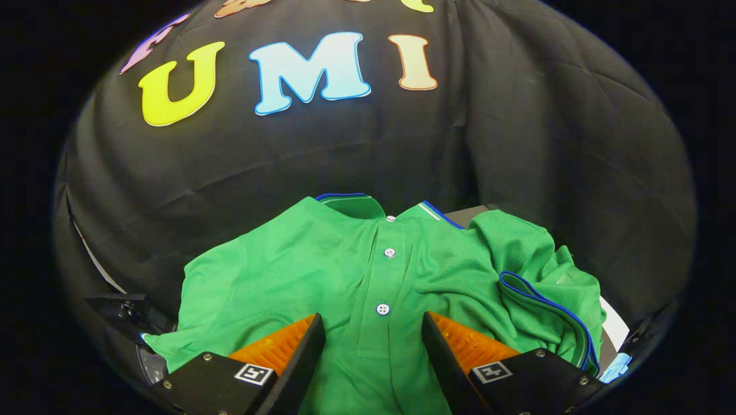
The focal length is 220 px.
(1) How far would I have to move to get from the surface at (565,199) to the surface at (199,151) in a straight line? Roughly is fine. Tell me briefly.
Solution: It comes to 45 inches.
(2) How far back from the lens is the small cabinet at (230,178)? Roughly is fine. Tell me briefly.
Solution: There isn't a small cabinet in this view.
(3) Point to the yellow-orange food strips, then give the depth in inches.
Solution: This photo doesn't show any yellow-orange food strips.
